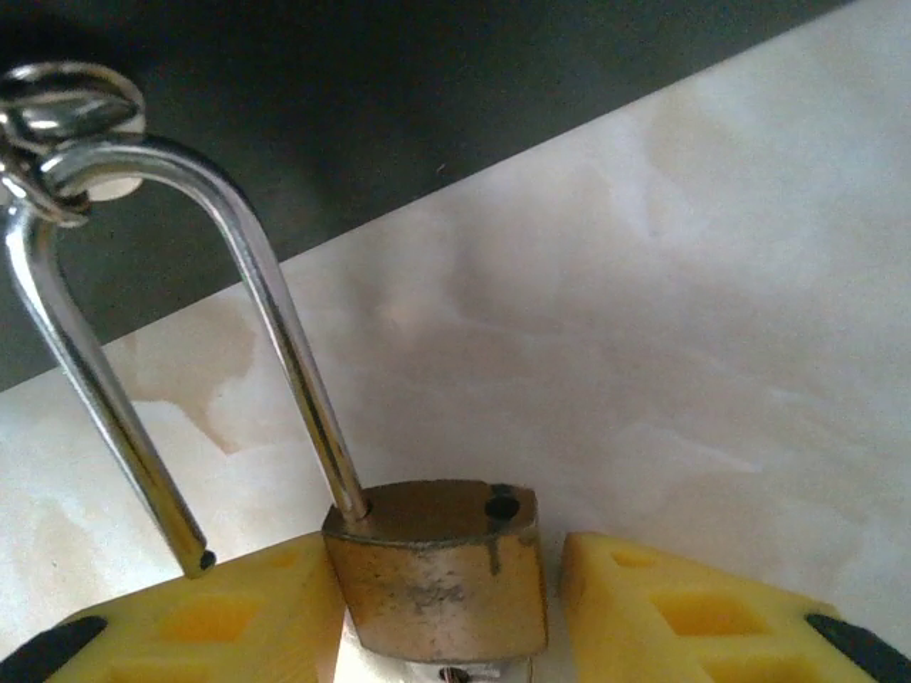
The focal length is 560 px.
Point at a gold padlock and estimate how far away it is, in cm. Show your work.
Location: (441, 575)
Endpoints: (339, 579), (541, 564)
Size in the image = sqrt((541 - 339)^2 + (579 - 564)^2) = 203 px
True size: about 3.0 cm
Distance from the camera = focal length * true size / size in the image = 560 * 3.0 / 203 = 8.3 cm
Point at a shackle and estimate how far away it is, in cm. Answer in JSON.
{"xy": [49, 184], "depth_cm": 5.8}
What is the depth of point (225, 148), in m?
0.075
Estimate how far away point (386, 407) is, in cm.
10.3
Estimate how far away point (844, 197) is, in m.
0.086
